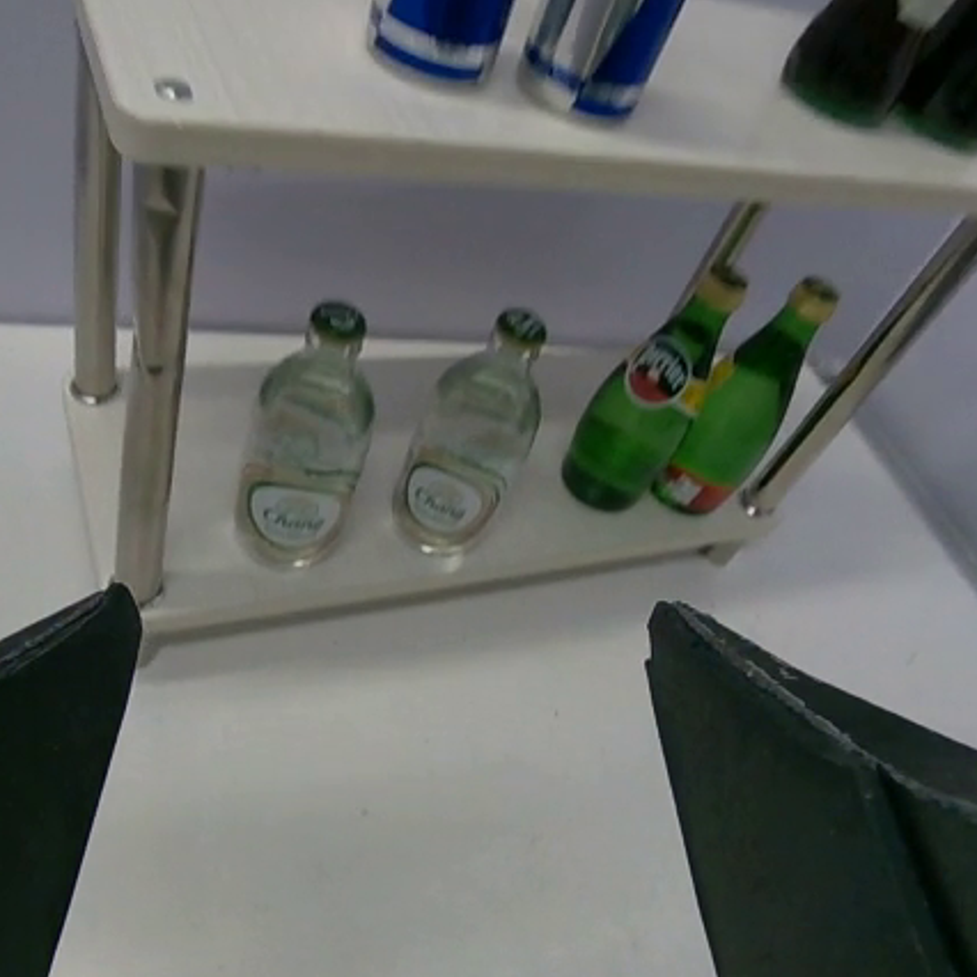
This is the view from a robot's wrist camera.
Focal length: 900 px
[request] Quick check: width of the dark green bottle @ (636,423)? Use centimetres. Just the number.
[reply] 4.9
[request] Guess how far the can @ (441,5) is from the lens. Use centimetres. Just the number.
[reply] 32.5
[request] How far is the steel shelf leg @ (166,193) from me, looking through this camera? Use centimetres. Just the number.
[reply] 30.6
[request] I'd like the distance from the camera to the dark green bottle @ (636,423). Use centimetres. Just the number.
[reply] 57.3
